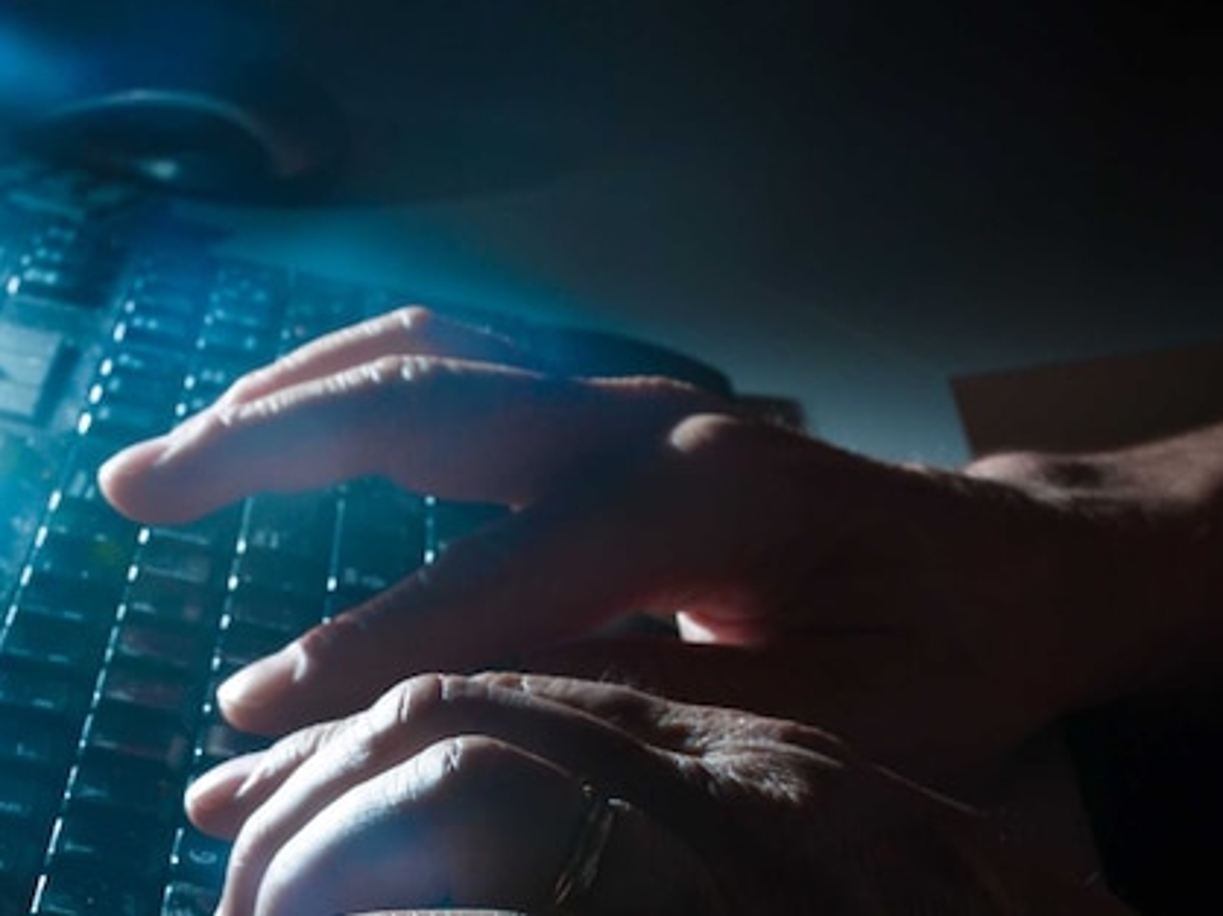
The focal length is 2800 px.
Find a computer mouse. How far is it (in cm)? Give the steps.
Location: (203, 139)
Opposite edges: (30, 127), (343, 144)
Size in pixels = sqrt((343 - 30)^2 + (144 - 127)^2) = 313 px
True size: about 8.8 cm
Depth = focal length * true size / size in pixels = 2800 * 8.8 / 313 = 78.7 cm
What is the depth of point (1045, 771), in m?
0.572
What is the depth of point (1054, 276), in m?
0.765
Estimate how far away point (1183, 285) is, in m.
0.772
